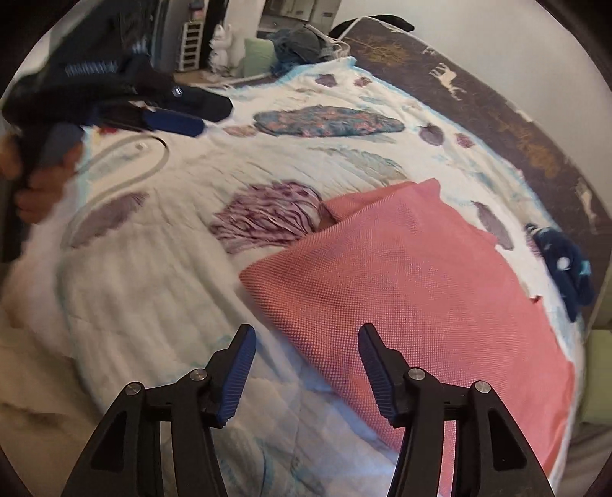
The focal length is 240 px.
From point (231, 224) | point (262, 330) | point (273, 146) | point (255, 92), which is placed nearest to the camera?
point (262, 330)

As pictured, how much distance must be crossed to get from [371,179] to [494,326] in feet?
0.60

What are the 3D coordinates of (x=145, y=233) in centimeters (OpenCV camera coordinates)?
(-11.3, -2.5, 13.5)

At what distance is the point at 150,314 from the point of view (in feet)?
0.35

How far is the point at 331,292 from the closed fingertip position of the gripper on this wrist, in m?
0.03

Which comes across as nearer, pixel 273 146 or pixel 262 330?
pixel 262 330

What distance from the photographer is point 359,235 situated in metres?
0.16

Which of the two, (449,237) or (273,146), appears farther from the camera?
(273,146)

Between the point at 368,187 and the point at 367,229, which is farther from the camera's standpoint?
the point at 368,187

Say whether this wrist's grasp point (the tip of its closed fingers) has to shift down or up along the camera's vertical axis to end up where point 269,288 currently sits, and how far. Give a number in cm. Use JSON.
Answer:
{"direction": "up", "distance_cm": 2.6}

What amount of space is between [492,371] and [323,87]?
1.06 metres

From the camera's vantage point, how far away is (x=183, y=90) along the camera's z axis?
89mm

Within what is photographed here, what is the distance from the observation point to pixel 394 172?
250 millimetres

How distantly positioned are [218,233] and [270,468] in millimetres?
138

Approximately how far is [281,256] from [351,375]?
0.256ft

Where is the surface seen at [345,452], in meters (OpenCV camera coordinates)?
(0.019, 0.092, 0.091)

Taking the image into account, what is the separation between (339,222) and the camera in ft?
0.56

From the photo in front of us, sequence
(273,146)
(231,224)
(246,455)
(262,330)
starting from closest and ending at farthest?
(246,455) < (262,330) < (231,224) < (273,146)

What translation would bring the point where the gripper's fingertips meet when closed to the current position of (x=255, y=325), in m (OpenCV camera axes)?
(-0.028, -0.007, -0.011)

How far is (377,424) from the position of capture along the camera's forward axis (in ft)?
0.31

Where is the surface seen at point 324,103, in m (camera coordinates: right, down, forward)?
(0.058, -0.560, 0.655)

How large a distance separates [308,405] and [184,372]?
6.2 centimetres

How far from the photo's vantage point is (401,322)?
0.13 metres

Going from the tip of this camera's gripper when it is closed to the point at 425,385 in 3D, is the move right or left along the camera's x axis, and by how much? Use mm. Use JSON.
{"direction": "right", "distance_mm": 37}

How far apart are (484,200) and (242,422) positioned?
0.47m

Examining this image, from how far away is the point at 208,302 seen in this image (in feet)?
0.39

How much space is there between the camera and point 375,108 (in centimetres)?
69.6
